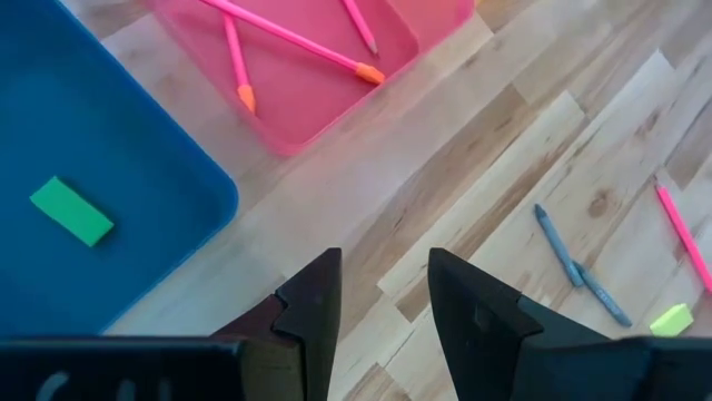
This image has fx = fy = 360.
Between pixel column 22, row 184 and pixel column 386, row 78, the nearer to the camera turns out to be pixel column 22, row 184.
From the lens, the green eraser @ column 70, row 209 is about 23.0 centimetres away.
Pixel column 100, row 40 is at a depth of 25.1 centimetres.
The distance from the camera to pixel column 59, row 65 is 24.2 centimetres.
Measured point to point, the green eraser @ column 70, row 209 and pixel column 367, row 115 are 22.0 centimetres apart.
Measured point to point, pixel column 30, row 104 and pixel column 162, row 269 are 13.8 centimetres apart.
